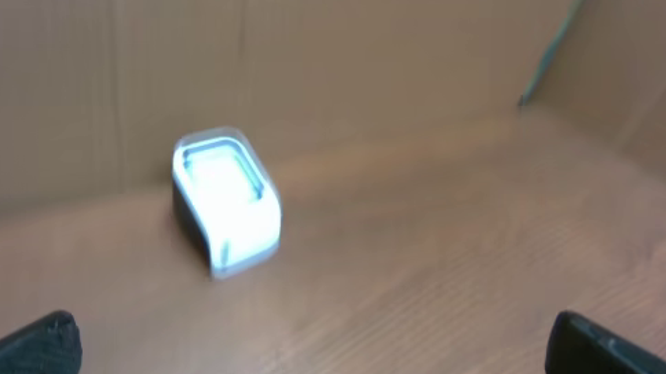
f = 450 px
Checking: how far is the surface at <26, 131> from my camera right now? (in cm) Looks like 44.1 cm.
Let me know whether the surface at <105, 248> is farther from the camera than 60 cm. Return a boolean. false
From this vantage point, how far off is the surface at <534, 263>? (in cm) Estimated at 59.1 cm.
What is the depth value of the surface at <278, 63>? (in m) Looks like 0.568 m.
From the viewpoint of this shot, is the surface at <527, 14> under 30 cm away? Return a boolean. false
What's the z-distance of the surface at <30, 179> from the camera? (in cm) 47.5 cm.
